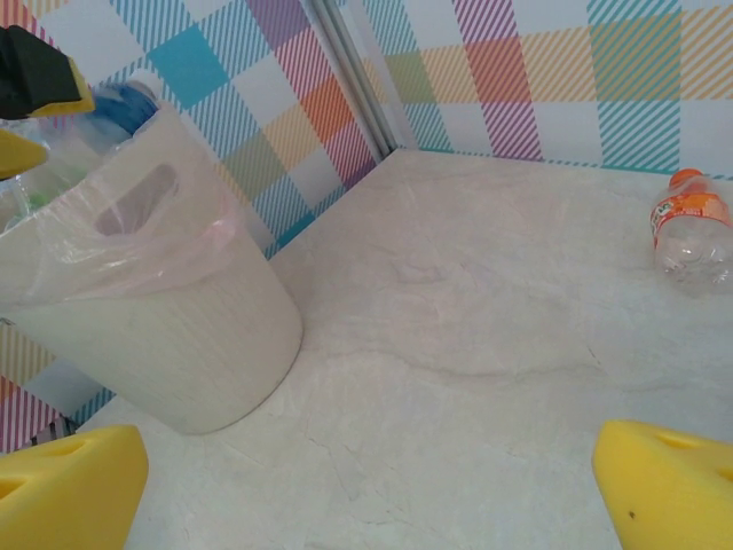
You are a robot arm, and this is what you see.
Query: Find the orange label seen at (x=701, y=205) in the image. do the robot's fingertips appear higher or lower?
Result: lower
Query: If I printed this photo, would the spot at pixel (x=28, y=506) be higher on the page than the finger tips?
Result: no
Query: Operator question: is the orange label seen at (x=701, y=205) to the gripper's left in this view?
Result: no
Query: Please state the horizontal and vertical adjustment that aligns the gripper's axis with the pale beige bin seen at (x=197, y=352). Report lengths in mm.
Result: 170 mm left, 199 mm down
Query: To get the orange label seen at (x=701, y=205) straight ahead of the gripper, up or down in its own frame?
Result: down
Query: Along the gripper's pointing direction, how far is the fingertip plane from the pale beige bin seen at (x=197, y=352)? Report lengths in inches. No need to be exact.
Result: 12 in
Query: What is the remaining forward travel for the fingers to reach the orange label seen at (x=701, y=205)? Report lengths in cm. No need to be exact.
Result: 31 cm
